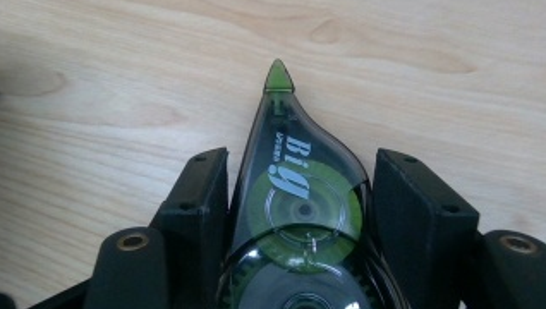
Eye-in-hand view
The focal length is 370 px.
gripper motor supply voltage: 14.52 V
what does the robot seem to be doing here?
gripping a correction tape dispenser
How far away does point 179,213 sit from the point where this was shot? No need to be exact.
Looks like 0.07 m.
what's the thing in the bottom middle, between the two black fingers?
a correction tape dispenser
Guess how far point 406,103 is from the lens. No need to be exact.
It's roughly 0.14 m from the lens.
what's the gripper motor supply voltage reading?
14.52 V
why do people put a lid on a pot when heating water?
it keeps the heat in so the water boils faster.
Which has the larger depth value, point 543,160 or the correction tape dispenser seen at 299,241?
Point 543,160 is more distant.
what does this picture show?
a see-through dark and green correction tape dispenser sits between two black gripper fingers above a light wood-grain surface.
